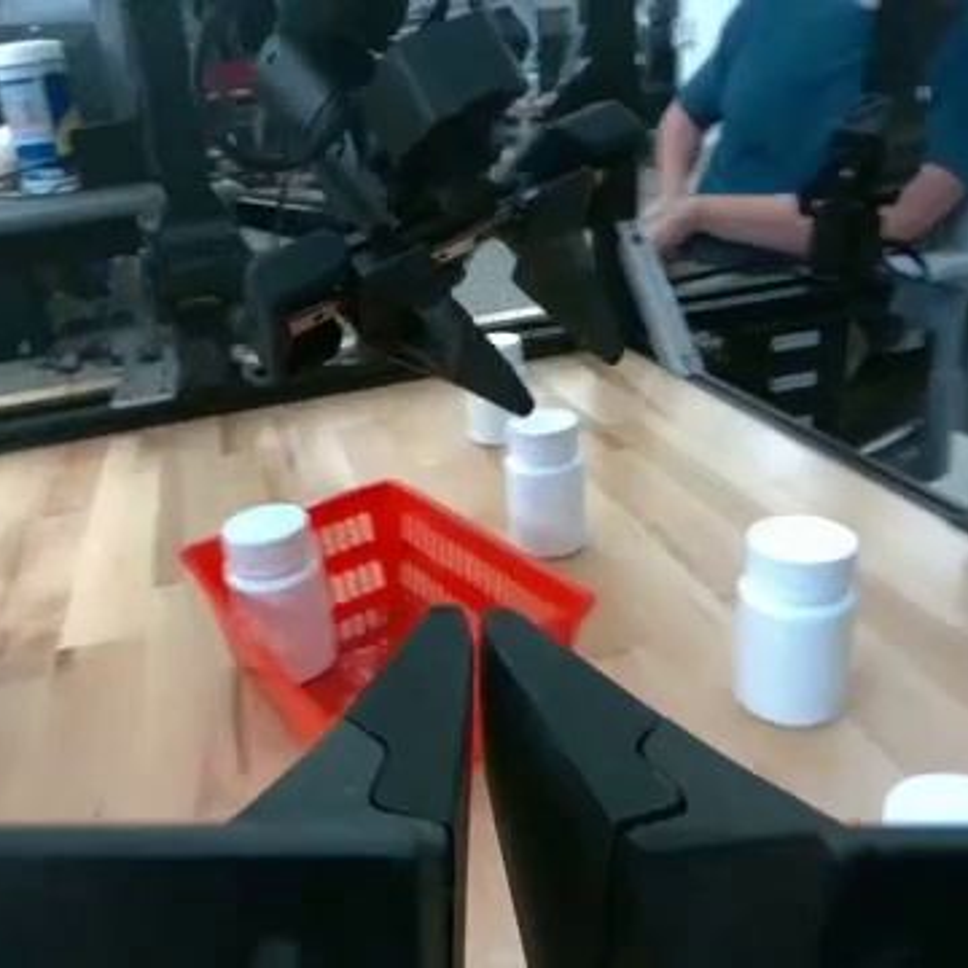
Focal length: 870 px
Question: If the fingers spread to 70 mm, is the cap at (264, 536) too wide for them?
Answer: No.

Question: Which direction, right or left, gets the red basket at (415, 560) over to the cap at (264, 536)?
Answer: Left.

